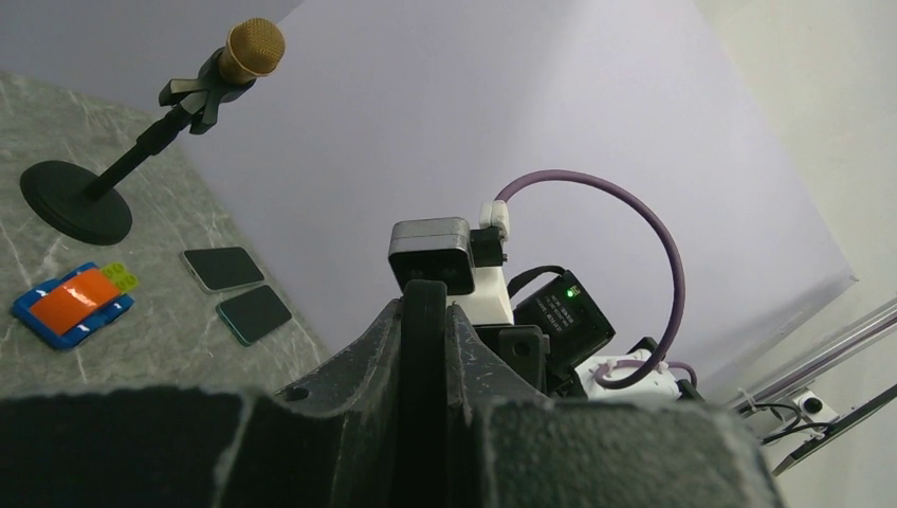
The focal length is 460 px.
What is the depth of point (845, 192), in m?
0.86
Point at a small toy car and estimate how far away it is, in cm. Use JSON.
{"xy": [73, 304], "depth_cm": 38.0}
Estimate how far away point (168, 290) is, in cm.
55.4
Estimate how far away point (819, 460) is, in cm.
96.1
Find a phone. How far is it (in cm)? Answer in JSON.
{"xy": [253, 312], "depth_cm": 66.9}
